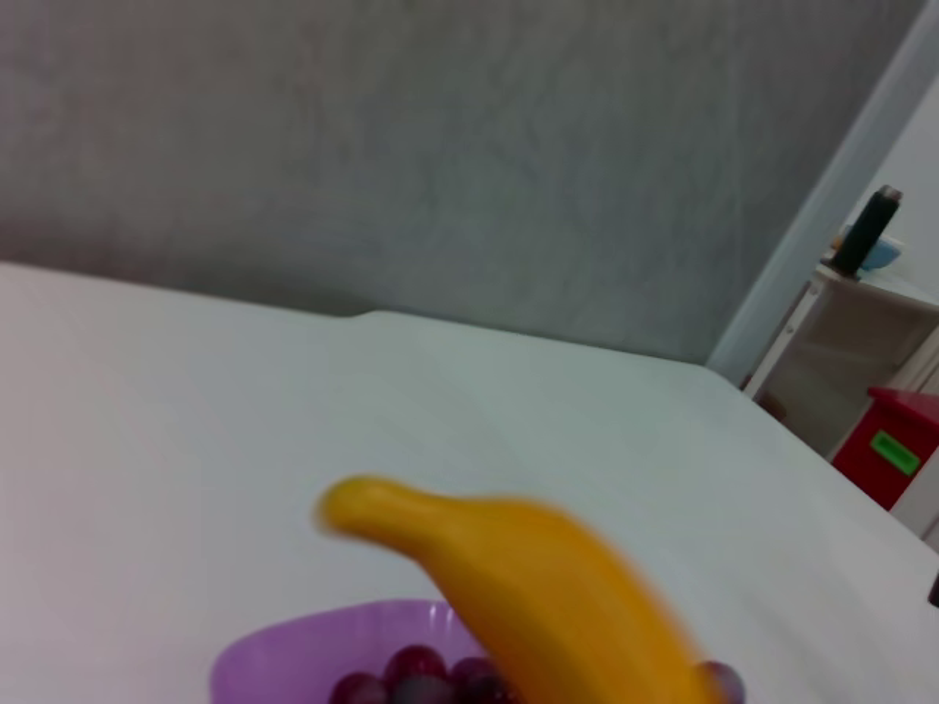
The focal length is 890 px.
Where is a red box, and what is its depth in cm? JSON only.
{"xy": [888, 448], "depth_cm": 143.4}
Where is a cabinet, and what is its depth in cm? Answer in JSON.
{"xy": [844, 354], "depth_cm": 175.6}
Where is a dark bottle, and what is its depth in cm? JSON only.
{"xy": [869, 229], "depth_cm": 165.5}
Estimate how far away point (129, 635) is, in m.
0.30
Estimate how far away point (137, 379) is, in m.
0.43
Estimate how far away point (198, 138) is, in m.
0.51
